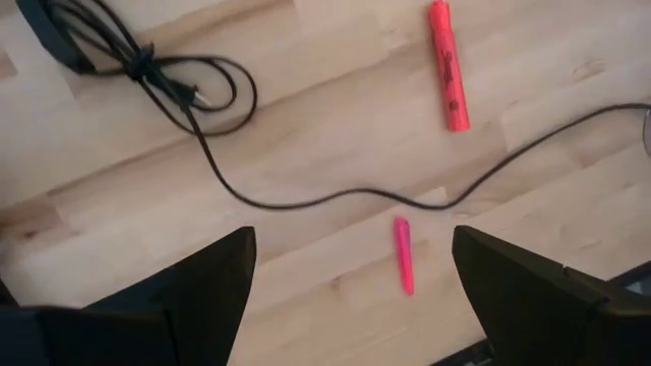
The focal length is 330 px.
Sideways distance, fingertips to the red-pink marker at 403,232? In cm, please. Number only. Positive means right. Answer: +6.6
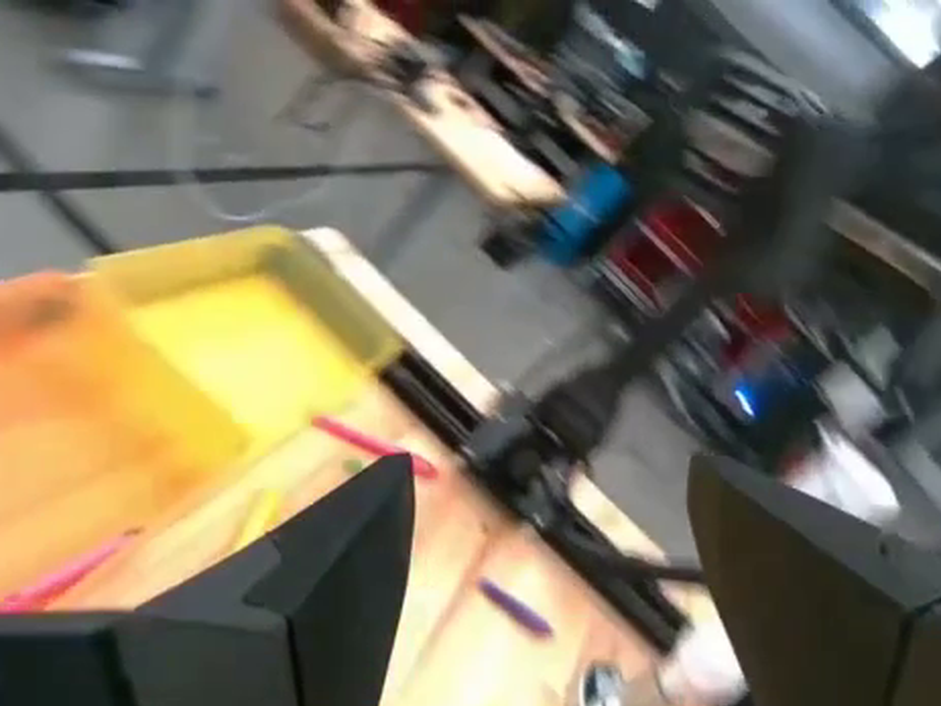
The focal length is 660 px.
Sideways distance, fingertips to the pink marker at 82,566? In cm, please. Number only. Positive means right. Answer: -26.5
